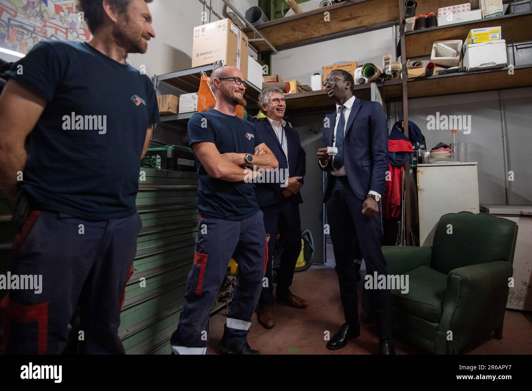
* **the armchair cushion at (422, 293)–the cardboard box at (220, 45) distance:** 8 feet
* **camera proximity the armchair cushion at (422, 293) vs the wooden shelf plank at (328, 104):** the armchair cushion
